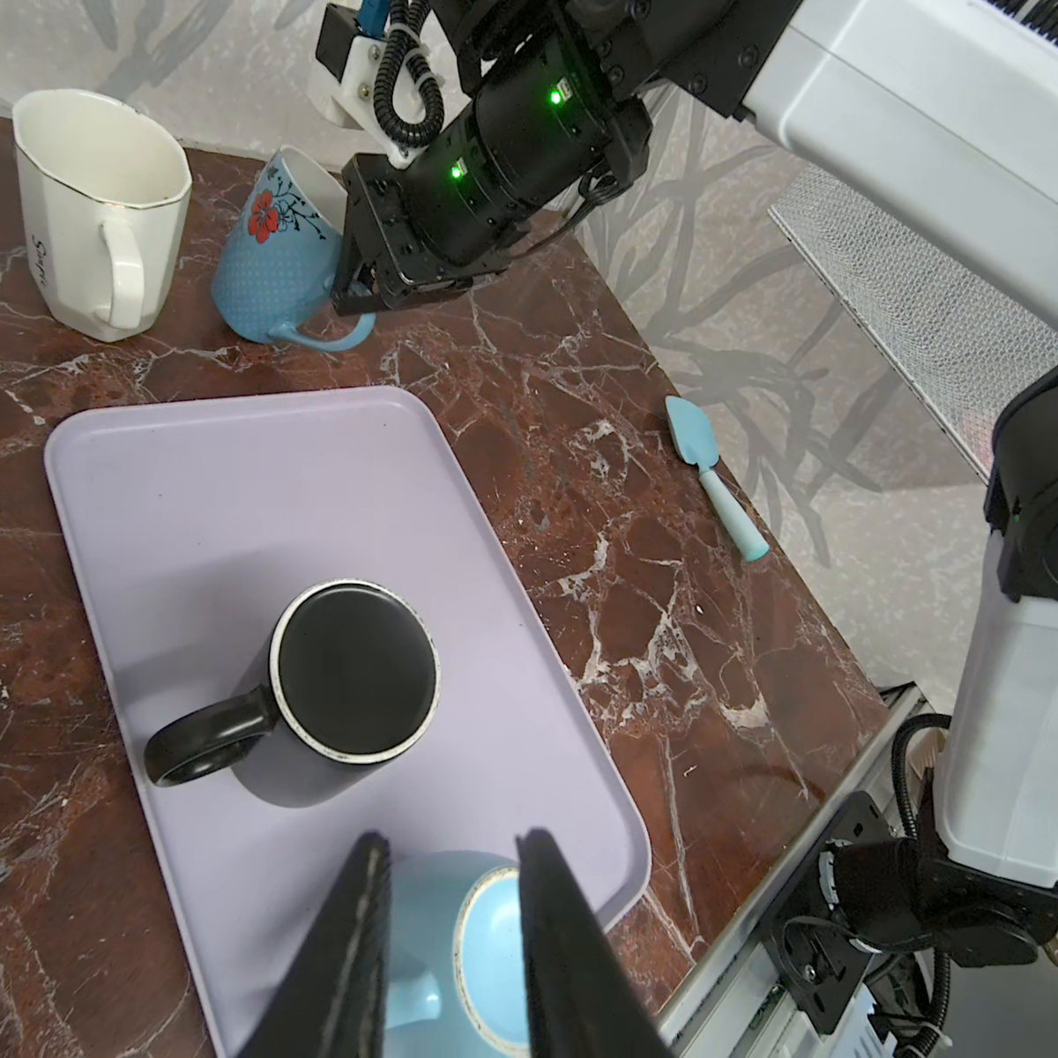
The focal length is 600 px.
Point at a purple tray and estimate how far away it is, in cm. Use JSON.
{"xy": [238, 501], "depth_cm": 38.1}
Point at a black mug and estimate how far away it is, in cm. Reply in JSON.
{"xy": [338, 711], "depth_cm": 25.0}
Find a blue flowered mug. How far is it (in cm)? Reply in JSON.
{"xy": [279, 262], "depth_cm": 38.0}
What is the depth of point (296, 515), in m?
0.397
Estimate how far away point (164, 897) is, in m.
0.271
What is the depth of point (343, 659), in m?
0.264
